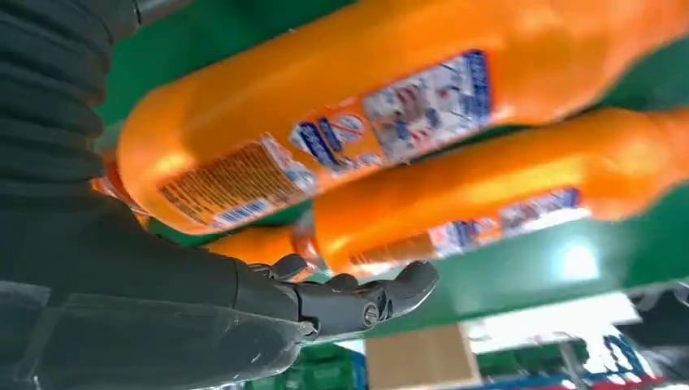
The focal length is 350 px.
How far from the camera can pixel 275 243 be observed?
34.1cm

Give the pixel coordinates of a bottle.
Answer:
[341,138]

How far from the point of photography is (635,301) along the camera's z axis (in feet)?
2.467

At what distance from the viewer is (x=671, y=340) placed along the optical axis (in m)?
0.764
